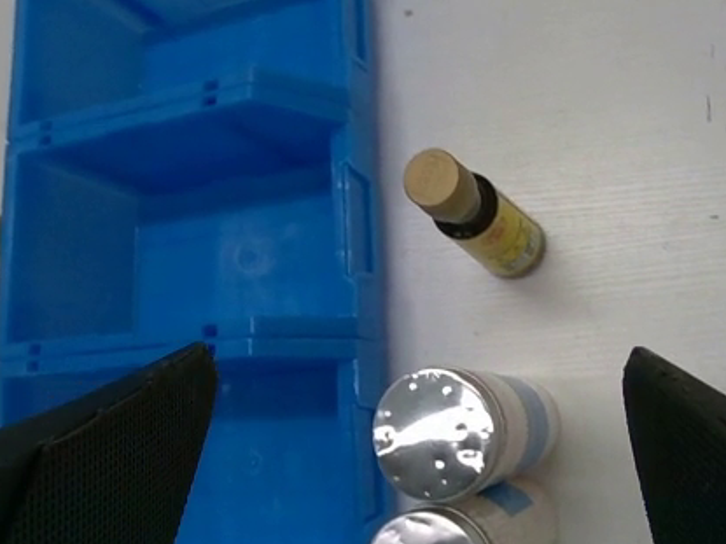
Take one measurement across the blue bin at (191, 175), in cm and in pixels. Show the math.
True size ≈ 25.3 cm
Opposite edges: (0, 252), (380, 243)
Apparent size = √((380 - 0)² + (252 - 243)²) = 380 px
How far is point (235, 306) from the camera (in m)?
0.514
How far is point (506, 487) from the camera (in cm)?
36.4
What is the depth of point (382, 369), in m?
0.463
